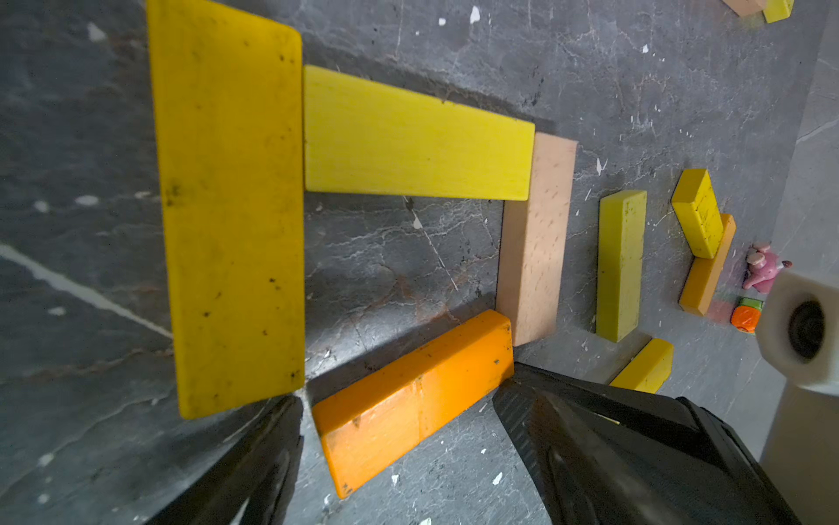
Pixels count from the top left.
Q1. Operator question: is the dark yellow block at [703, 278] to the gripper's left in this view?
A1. no

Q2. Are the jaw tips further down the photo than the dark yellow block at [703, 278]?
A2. yes

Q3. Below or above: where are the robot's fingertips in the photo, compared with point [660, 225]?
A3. below

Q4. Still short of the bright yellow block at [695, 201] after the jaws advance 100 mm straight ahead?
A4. yes

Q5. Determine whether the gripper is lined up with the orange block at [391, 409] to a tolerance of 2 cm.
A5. yes

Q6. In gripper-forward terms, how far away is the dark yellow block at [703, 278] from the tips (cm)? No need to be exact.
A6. 17

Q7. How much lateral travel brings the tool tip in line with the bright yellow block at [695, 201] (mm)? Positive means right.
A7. 208

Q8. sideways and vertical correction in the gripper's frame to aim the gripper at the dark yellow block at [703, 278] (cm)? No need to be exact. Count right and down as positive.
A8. (26, 5)

